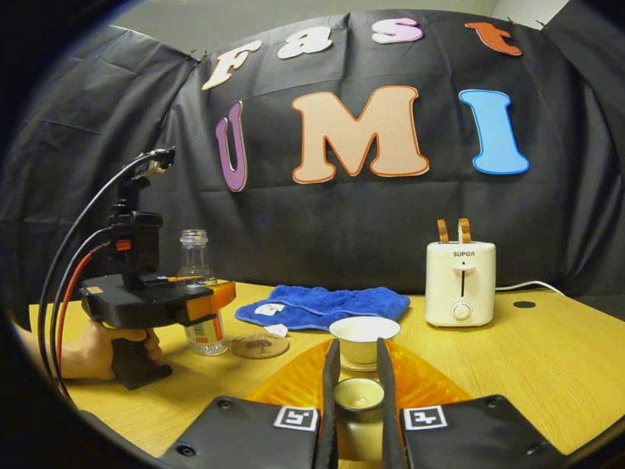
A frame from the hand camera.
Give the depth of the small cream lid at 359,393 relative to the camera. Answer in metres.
0.091 m
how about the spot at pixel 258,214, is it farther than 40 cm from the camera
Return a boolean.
True
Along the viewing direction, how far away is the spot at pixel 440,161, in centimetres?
54.9 cm
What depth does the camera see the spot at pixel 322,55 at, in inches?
26.4 in
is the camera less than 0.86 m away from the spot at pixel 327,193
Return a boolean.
True
